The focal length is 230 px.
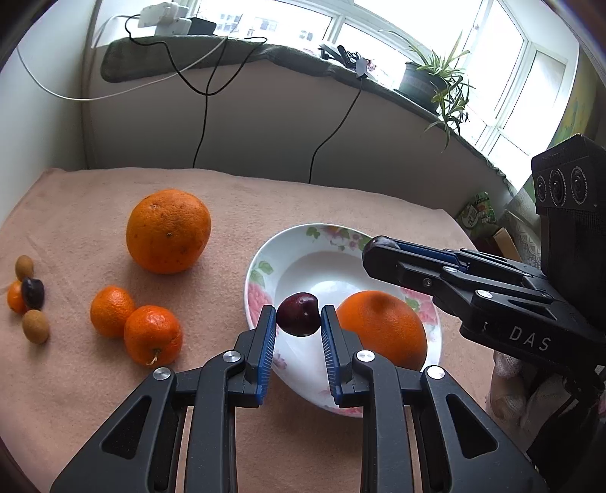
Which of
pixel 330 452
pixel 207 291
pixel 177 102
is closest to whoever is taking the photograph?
pixel 330 452

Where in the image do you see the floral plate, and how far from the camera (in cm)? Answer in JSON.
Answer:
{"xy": [265, 273], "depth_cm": 17.6}

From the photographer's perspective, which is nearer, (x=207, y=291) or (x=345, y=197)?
(x=207, y=291)

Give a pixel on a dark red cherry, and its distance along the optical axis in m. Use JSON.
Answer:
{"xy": [298, 314], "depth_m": 0.115}

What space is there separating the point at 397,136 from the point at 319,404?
0.54 meters

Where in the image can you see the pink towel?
[95, 379]

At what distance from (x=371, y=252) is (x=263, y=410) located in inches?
4.75

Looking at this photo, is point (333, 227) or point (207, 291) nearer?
point (207, 291)

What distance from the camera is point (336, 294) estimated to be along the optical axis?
210 mm

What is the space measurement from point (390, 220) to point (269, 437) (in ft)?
1.08

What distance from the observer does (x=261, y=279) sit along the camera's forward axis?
170 millimetres

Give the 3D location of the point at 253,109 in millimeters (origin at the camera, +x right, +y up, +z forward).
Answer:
(-79, 249, 347)

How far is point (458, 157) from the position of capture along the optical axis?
21.28 inches

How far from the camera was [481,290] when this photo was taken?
7.0 centimetres

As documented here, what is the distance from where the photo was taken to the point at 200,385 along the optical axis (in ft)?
0.20

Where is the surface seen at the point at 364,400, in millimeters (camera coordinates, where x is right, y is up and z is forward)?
(23, -51, 66)

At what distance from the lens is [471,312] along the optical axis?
0.226 ft

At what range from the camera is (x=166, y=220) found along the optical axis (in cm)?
14.7

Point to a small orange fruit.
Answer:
(16, 297)

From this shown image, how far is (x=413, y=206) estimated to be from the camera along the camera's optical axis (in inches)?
16.66

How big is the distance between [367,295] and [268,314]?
0.241 feet
